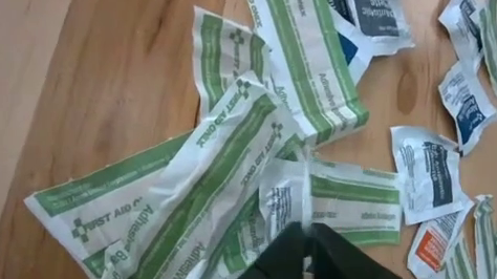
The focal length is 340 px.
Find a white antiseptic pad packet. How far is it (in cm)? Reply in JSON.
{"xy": [427, 157], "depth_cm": 18.5}
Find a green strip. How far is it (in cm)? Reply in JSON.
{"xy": [61, 198], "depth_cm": 9.0}
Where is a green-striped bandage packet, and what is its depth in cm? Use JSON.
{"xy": [312, 83], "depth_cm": 13.9}
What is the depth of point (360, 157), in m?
0.158
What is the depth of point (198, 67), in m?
0.115
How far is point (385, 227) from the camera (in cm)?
16.4
